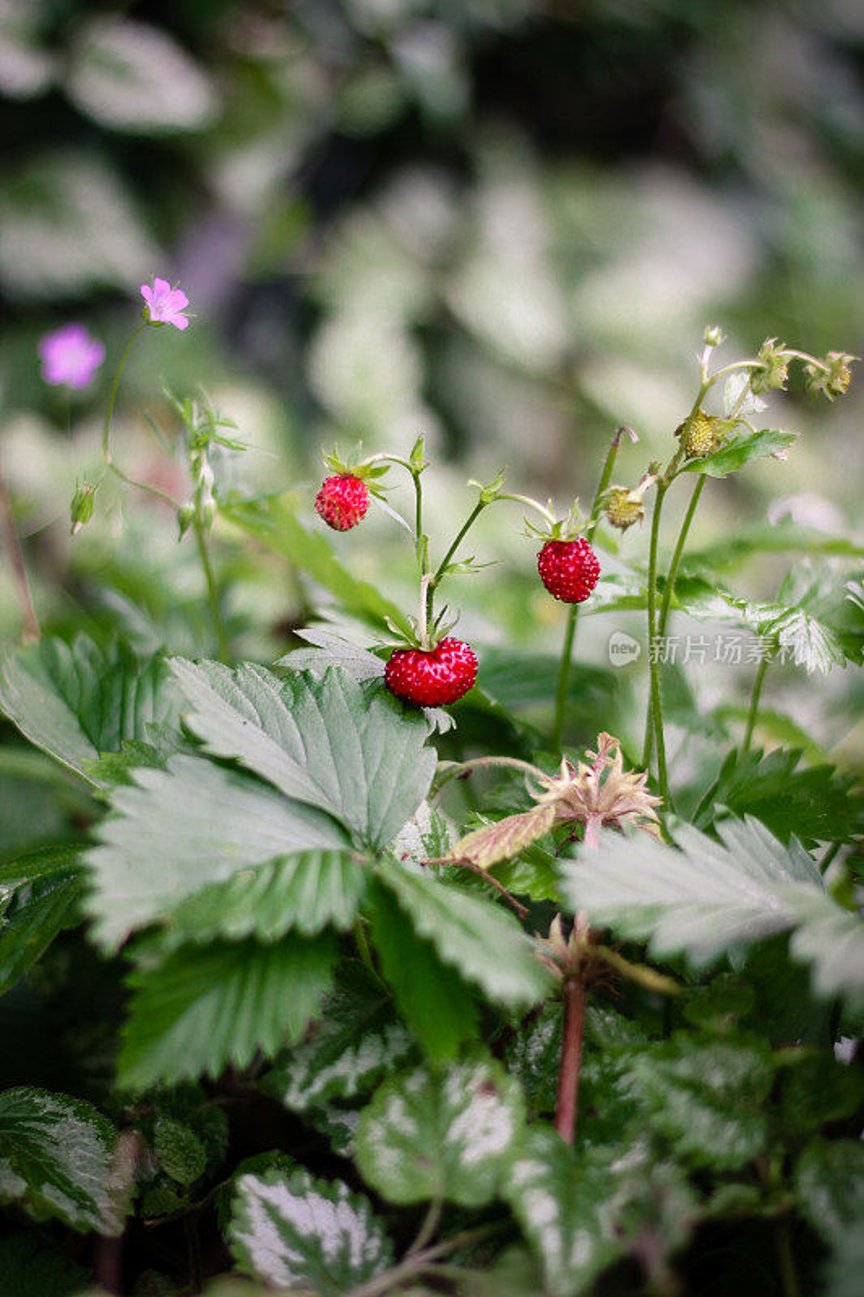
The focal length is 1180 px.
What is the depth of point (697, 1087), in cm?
13.2
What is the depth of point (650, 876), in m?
0.140
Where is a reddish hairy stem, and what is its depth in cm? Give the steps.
Position in the image: (571, 1057)
Edge pixels: (564, 1140), (576, 975)
Span in the image = √((576 − 564)² + (1140 − 975)²) = 165 px
Actual span ≈ 2.0 cm
Depth = focal length × actual span ÷ span in the image = 1180 × 2.0 ÷ 165 = 14.3 cm
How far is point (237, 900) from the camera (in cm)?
13.5
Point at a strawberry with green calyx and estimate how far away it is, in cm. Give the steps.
Position in the image: (430, 660)
Edge pixels: (425, 576), (433, 706)
Span in the image = √((433 − 425)² + (706 − 576)²) = 130 px
Actual span ≈ 1.8 cm
Depth = focal length × actual span ÷ span in the image = 1180 × 1.8 ÷ 130 = 16.3 cm
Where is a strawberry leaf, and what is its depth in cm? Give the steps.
Position in the image: (315, 740)
Edge pixels: (172, 672), (425, 788)
Span in the image = √((425 − 172)² + (788 − 672)²) = 278 px
Actual span ≈ 3.7 cm
Depth = focal length × actual span ÷ span in the image = 1180 × 3.7 ÷ 278 = 15.7 cm
